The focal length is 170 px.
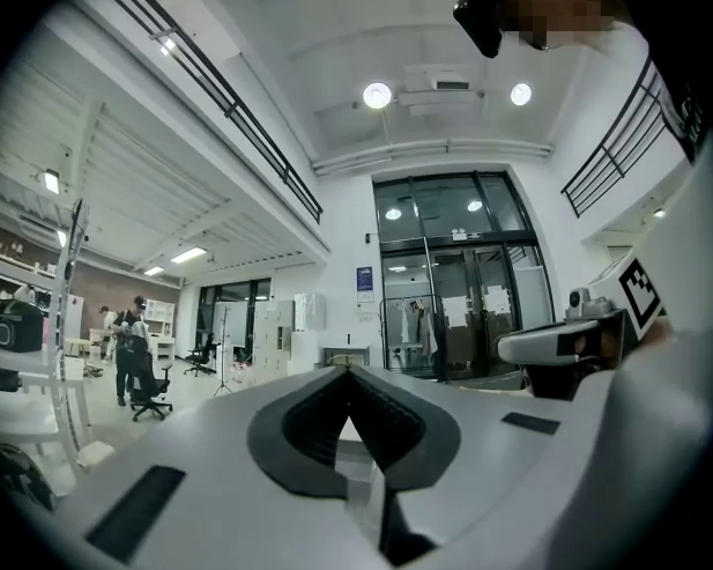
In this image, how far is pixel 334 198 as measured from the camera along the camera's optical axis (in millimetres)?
3674

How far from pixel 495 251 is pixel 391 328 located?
2527mm

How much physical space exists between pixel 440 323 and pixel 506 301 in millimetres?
1343

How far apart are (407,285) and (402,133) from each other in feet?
11.551

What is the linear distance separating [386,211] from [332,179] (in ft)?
5.128

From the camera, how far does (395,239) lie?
341.7cm

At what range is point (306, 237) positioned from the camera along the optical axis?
2.554m

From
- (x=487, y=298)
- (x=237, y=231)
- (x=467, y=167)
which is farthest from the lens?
(x=467, y=167)

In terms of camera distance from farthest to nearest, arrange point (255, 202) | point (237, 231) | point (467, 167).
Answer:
point (467, 167) > point (237, 231) > point (255, 202)

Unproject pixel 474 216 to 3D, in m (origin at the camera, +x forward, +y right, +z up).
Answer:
(3.187, 2.507, 1.424)

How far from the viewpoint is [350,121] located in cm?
311.7

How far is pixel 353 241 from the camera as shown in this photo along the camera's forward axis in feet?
10.895

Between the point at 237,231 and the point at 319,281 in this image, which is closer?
the point at 237,231

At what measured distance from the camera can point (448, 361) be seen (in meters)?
2.719

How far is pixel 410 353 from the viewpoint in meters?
2.878

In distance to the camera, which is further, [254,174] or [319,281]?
[319,281]

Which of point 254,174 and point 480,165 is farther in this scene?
point 480,165

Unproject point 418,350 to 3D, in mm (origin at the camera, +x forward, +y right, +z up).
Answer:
(2859, 1089, -1144)

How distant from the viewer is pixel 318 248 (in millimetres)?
2964

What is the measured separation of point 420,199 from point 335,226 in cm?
196.6

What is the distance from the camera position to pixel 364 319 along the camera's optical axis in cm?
292.2

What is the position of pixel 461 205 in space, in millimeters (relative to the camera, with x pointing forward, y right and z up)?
(3303, 2304, 1717)

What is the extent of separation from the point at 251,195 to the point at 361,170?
10.273 feet
